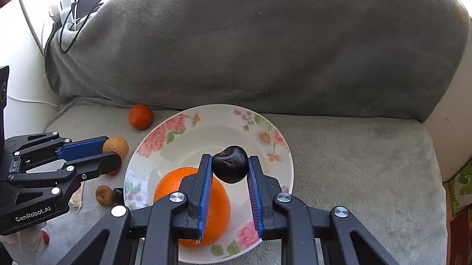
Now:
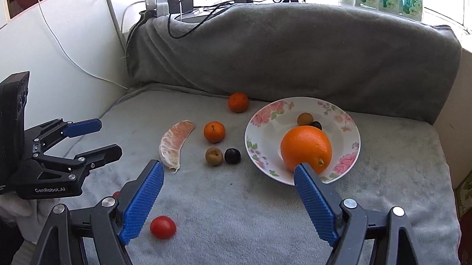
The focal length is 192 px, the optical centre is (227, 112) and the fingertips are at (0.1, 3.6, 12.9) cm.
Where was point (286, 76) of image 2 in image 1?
[188, 77]
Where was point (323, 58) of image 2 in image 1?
[234, 43]
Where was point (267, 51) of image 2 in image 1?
[151, 47]
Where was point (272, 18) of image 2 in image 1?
[146, 0]
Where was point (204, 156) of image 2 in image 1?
[95, 195]
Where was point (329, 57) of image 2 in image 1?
[243, 40]
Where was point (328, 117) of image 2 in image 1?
[249, 135]
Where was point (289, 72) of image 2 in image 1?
[190, 70]
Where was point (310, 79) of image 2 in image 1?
[224, 76]
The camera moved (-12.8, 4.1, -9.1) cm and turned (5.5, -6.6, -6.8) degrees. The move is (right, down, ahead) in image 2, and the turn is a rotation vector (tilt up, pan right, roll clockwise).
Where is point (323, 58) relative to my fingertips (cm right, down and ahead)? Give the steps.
In image 1: (234, 43)
Lens distortion: too large to triangulate
Depth ≈ 28.9 cm
Right of the camera ≈ 16.5 cm
Down from the camera ≈ -9.3 cm
From the fingertips = (right, down, depth) − fingertips = (16.5, -9.3, 28.9) − (0.1, 3.6, 12.9) = (16.4, -12.9, 16.0) cm
Would the fingertips close on that exact spot? no
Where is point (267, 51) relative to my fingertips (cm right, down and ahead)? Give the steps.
In image 1: (151, 47)
Lens distortion: too large to triangulate
Depth ≈ 31.5 cm
Right of the camera ≈ 7.0 cm
Down from the camera ≈ -10.7 cm
From the fingertips = (right, down, depth) − fingertips = (7.0, -10.7, 31.5) − (0.1, 3.6, 12.9) = (6.9, -14.3, 18.6) cm
Would the fingertips close on that exact spot? no
